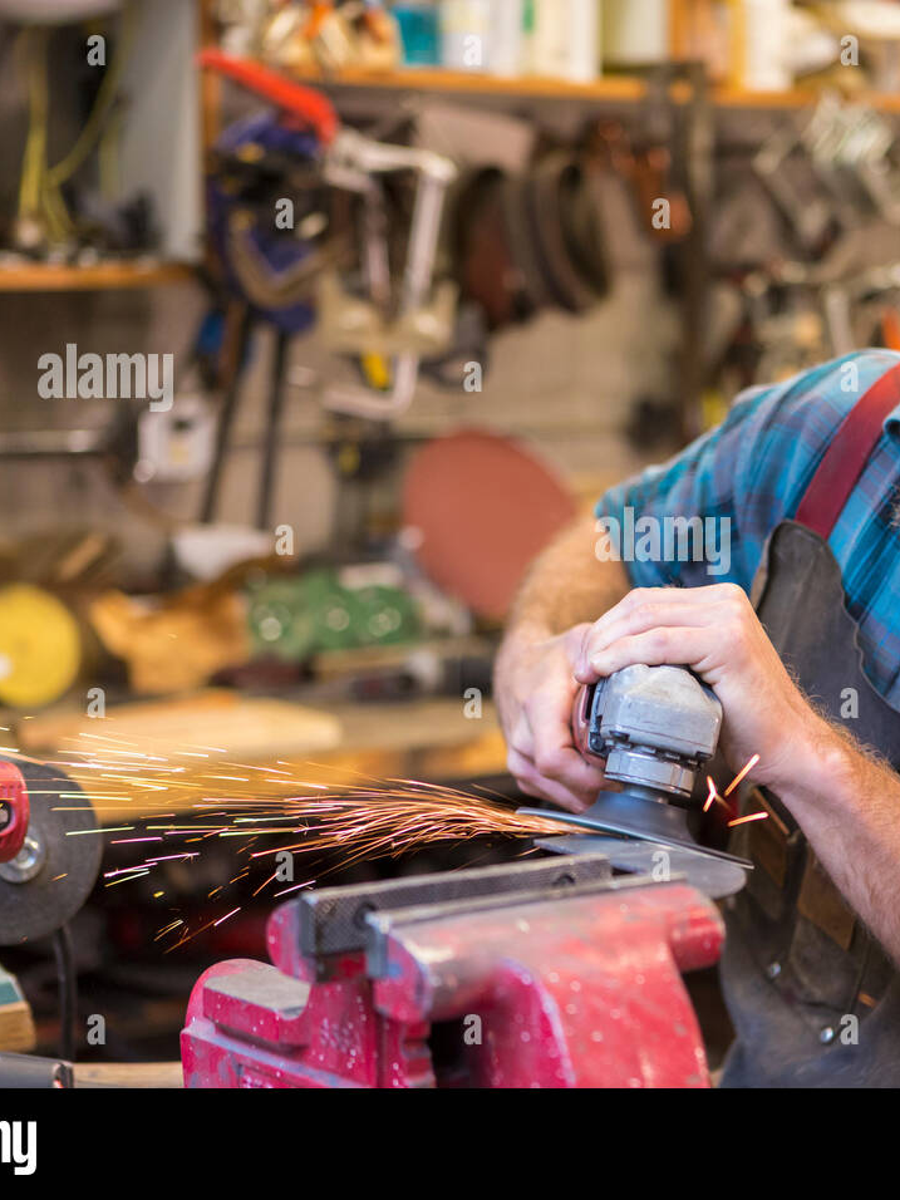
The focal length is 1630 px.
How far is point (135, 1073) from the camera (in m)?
1.444
